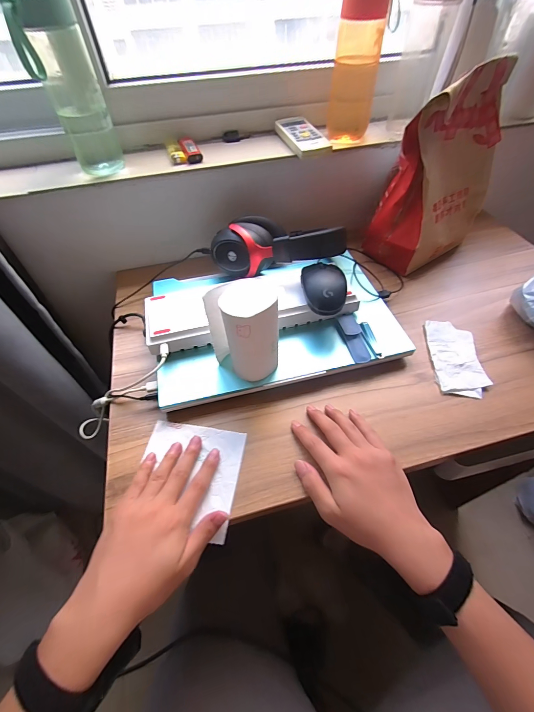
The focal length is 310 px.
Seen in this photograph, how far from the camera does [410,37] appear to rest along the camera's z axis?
0.48m

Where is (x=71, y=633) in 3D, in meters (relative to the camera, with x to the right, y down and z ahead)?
(-0.154, 0.219, 0.248)

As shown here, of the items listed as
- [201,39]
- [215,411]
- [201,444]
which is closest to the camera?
[201,444]

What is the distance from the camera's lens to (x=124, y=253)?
604 mm

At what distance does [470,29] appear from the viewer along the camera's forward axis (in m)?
0.46

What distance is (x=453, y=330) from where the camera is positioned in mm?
488

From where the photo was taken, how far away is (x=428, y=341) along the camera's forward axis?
476 millimetres

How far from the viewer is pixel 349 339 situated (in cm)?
44.4

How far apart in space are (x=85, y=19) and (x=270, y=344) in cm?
52.6

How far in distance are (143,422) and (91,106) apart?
45.4 cm

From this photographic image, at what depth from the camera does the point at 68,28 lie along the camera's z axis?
1.277ft

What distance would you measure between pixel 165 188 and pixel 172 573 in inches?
21.33

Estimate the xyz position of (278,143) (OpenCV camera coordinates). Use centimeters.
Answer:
(2.0, -36.6, 54.1)

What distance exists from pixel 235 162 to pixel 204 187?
0.06 metres

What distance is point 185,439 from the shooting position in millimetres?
388

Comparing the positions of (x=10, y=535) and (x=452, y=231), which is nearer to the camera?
(x=452, y=231)

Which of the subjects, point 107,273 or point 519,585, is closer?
point 107,273

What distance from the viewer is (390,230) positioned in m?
0.54

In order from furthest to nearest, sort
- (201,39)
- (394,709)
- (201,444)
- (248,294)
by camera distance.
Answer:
(201,39) → (394,709) → (201,444) → (248,294)

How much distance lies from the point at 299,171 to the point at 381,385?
37.2cm

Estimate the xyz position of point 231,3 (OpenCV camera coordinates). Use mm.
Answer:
(-57, -570, 509)

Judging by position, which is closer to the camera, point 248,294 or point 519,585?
point 248,294

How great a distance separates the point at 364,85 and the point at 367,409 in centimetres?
50.6
